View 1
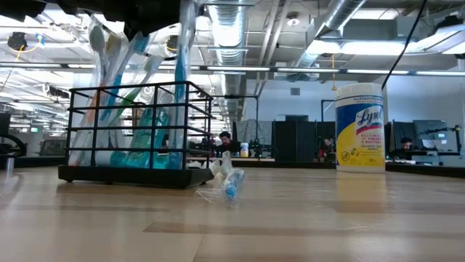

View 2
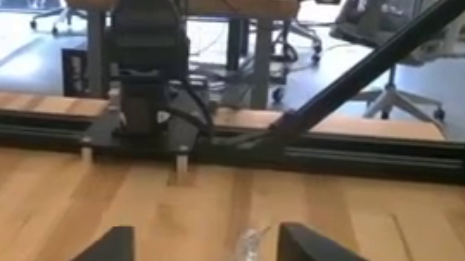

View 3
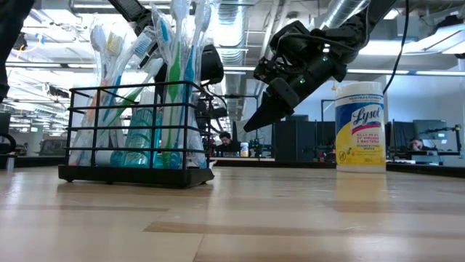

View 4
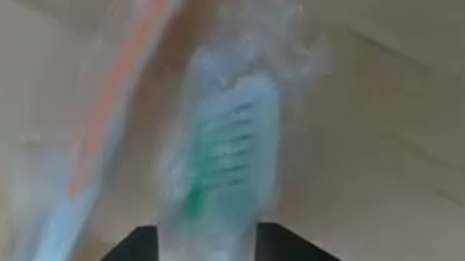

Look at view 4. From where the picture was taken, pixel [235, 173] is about 11 cm away.
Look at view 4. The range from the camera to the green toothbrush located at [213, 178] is 11 cm.
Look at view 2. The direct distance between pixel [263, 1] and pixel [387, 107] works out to 154 cm.
